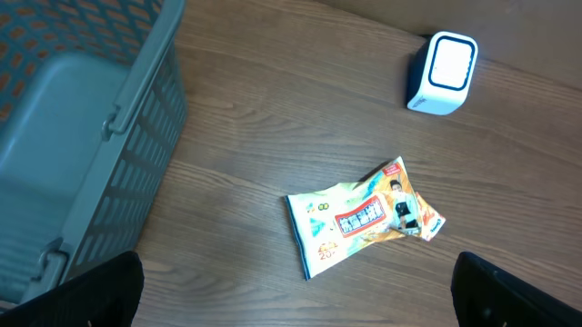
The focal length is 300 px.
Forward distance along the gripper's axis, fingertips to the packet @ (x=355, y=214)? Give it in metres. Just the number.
0.317
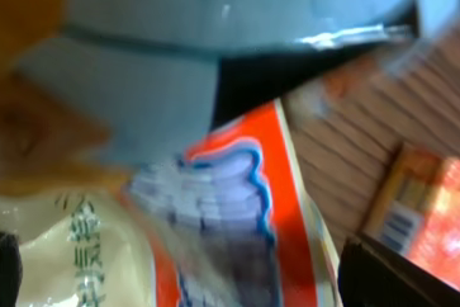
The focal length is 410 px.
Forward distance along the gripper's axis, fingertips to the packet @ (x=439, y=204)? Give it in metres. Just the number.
0.059
